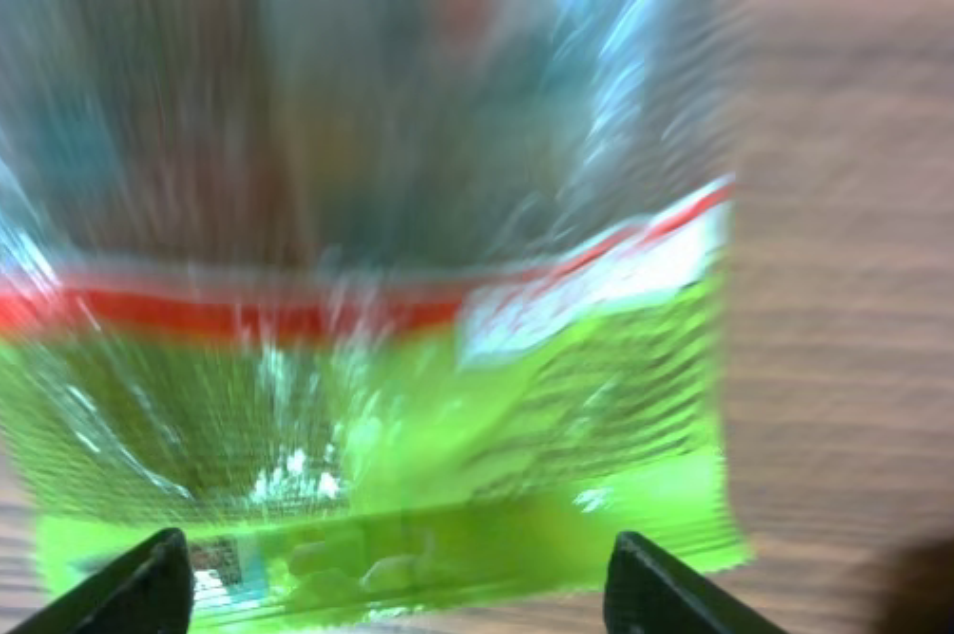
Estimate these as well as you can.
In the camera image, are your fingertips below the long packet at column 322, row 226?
Yes.
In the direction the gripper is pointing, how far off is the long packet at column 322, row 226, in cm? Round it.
4 cm.
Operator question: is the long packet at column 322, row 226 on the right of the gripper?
No.
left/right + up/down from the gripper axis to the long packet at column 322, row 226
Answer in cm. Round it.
Left: 1 cm / up: 4 cm.
